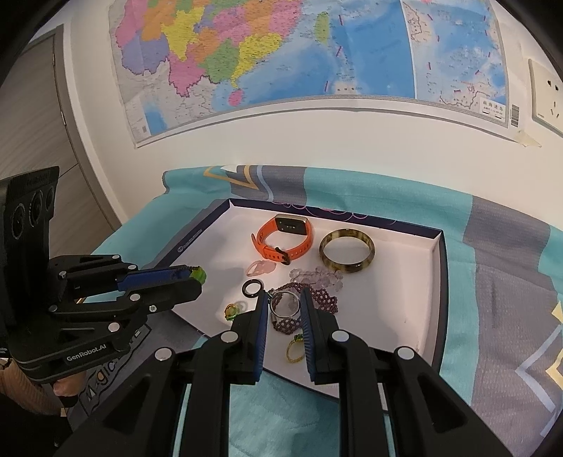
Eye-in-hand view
Q1. Find the depth of the surface at x=398, y=172.
A1. 25.7 cm

Q2. What distance is the surface at x=426, y=332 from the camera at?
A2. 14.4 cm

Q3. Which is farther away in this picture, the surface at x=383, y=379 or the surface at x=429, y=307?
A3. the surface at x=429, y=307

Q4. Please tell me the depth of the surface at x=236, y=137 as seen from the camera.
A4. 36.0 cm

